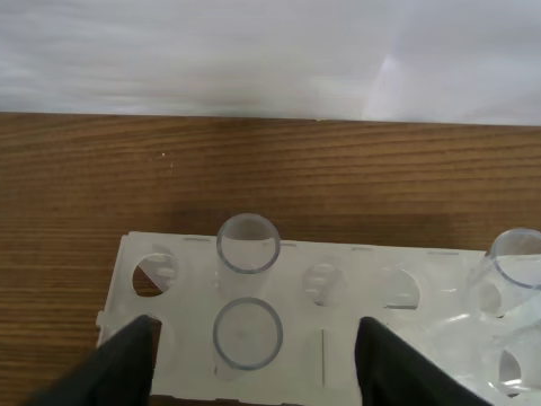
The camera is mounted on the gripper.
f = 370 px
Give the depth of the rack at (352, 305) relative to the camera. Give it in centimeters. 13.0 centimeters
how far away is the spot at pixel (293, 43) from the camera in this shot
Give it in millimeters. 231 millimeters
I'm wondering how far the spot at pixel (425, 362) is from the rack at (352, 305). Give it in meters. 0.057 meters
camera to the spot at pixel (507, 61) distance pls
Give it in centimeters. 24.4 centimeters
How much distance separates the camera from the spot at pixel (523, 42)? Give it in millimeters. 232 millimeters
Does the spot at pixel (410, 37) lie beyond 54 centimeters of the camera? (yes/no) No
